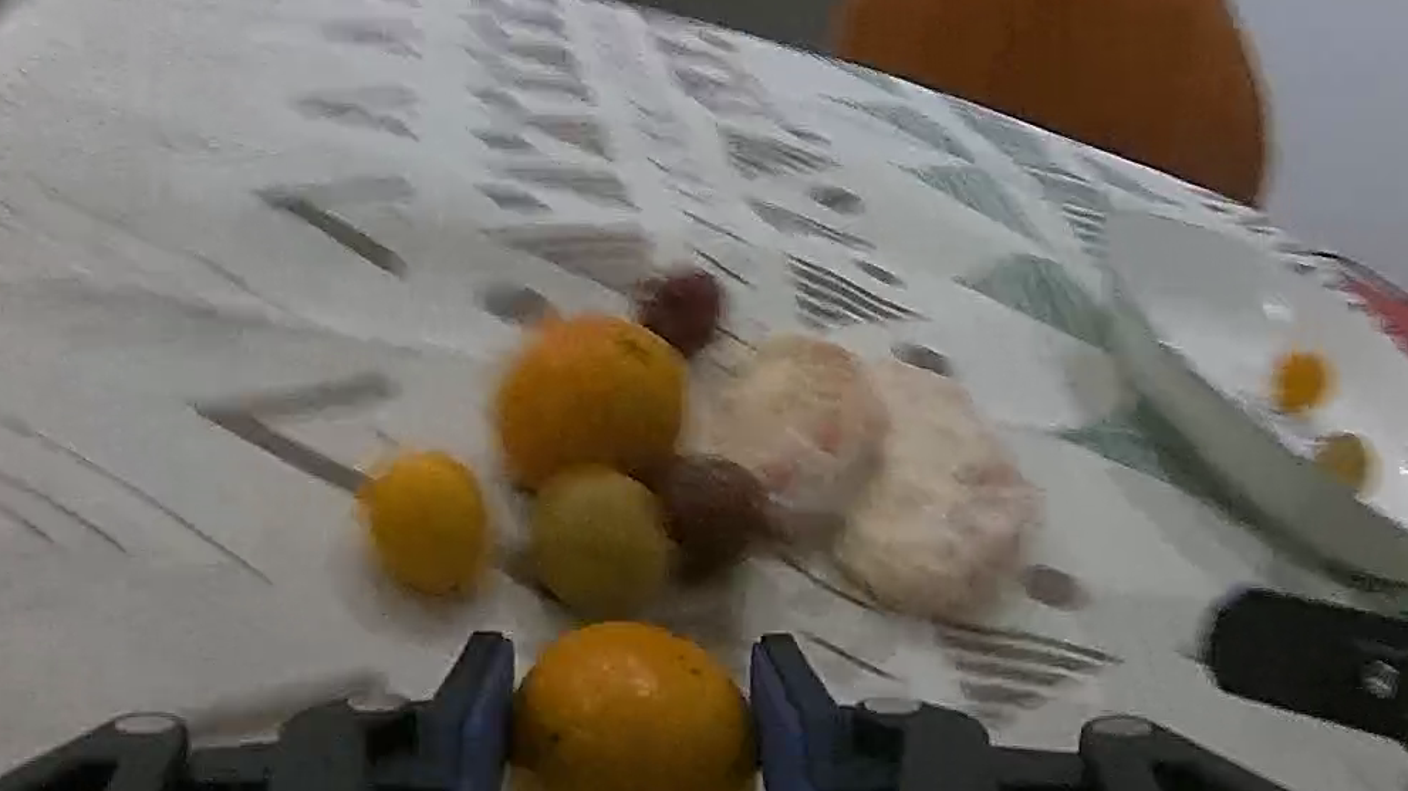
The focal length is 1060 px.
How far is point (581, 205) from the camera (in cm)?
32.1
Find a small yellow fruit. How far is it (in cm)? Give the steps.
Location: (426, 520)
Edge pixels: (406, 452), (449, 602)
Apparent span = √((449 - 406)² + (602 - 452)²) = 156 px
Physical span ≈ 2.9 cm
Depth = focal length × physical span / apparent span = 1060 × 2.9 / 156 = 19.7 cm
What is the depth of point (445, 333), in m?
0.26
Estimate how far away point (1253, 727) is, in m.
0.22
